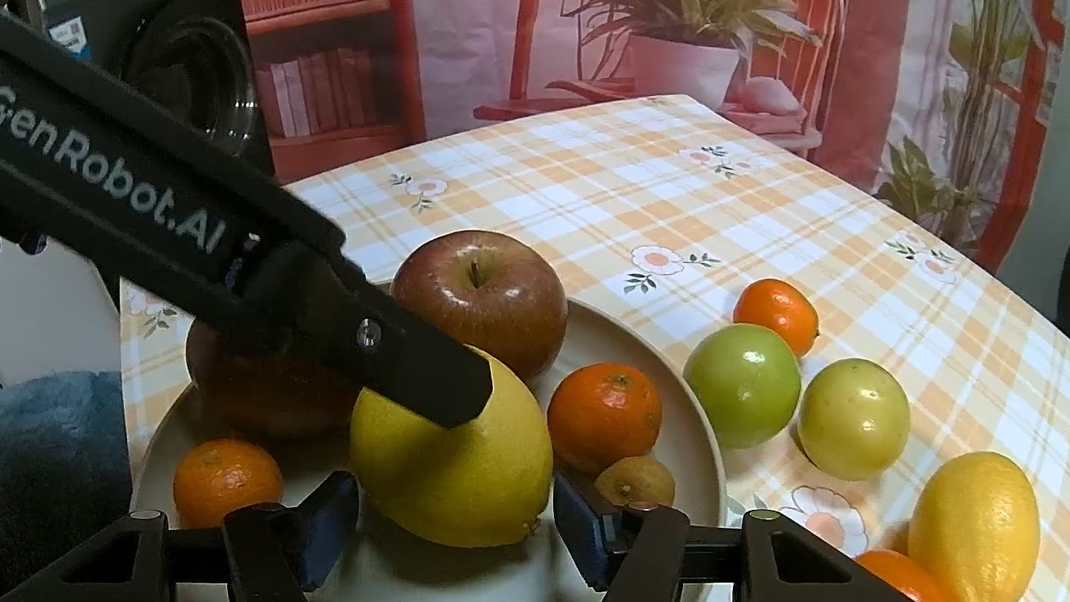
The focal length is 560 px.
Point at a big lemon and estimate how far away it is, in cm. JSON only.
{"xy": [474, 483], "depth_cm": 12.2}
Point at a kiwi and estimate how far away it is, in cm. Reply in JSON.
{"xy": [631, 480], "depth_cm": 15.4}
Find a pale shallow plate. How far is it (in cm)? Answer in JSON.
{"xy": [392, 580], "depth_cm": 16.2}
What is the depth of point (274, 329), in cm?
6.7
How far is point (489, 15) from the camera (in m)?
0.54
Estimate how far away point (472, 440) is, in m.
0.12
